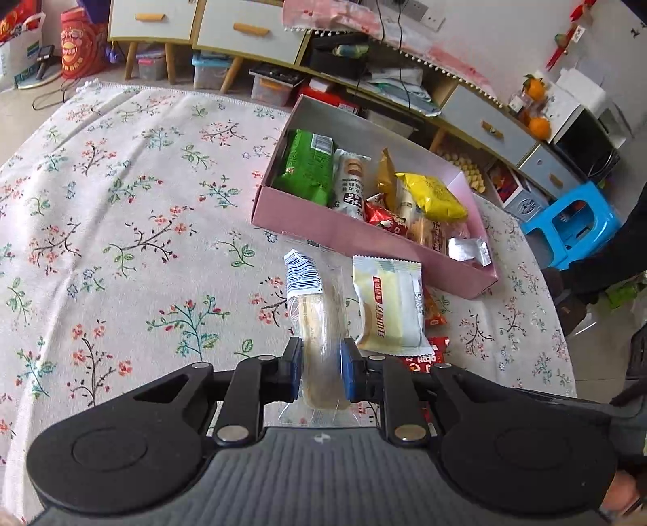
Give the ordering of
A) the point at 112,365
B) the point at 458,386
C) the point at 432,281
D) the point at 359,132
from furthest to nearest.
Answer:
the point at 359,132 > the point at 432,281 > the point at 112,365 > the point at 458,386

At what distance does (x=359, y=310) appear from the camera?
0.242 metres

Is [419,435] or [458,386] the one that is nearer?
[419,435]

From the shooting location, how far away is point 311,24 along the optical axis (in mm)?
697

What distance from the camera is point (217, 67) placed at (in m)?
0.858

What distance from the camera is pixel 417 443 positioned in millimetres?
57

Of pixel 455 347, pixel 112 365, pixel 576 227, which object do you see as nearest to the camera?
pixel 112 365

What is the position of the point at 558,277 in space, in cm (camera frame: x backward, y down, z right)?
(-84.7, 0.9, 86.5)

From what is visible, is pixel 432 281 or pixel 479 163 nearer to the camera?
pixel 432 281

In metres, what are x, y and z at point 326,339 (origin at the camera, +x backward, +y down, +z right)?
(-0.146, 0.031, 0.003)

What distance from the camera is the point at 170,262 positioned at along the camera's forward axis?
204mm

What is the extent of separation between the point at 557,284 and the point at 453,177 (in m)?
0.831

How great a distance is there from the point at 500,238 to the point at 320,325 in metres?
0.392

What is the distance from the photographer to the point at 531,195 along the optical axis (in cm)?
113.2

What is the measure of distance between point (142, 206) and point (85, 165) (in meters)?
0.096

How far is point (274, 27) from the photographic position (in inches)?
27.90

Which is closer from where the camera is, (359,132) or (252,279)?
(252,279)

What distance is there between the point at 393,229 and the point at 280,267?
0.102 metres

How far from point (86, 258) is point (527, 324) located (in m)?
0.478

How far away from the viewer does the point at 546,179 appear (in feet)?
3.514

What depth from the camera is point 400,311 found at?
0.225 meters

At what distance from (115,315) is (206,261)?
0.080 metres

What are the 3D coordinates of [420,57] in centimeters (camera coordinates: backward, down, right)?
(-76.9, -72.3, 33.1)
